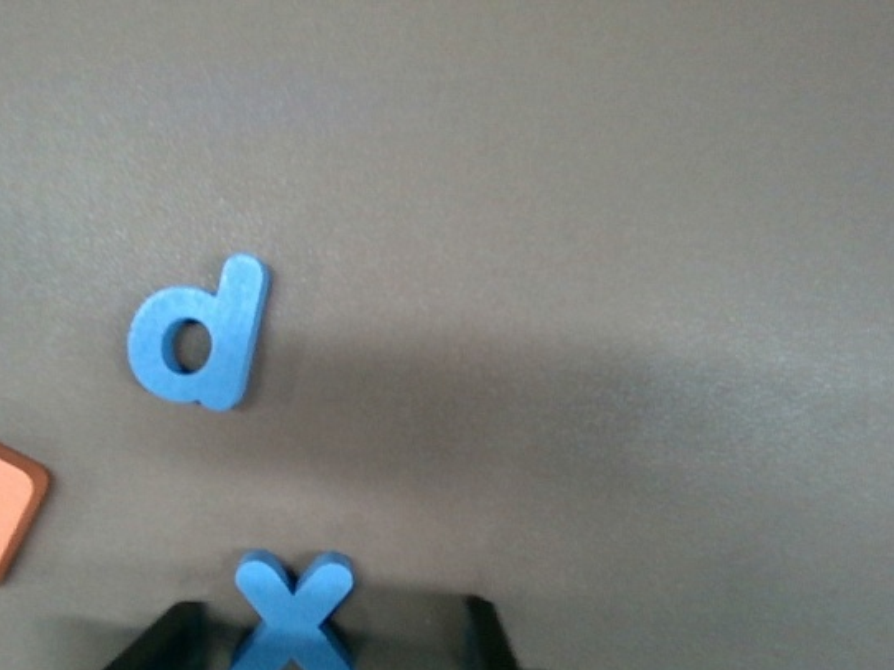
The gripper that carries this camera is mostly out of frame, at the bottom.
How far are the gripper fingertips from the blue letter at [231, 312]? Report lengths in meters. Around 0.089 meters to the blue letter at [231, 312].
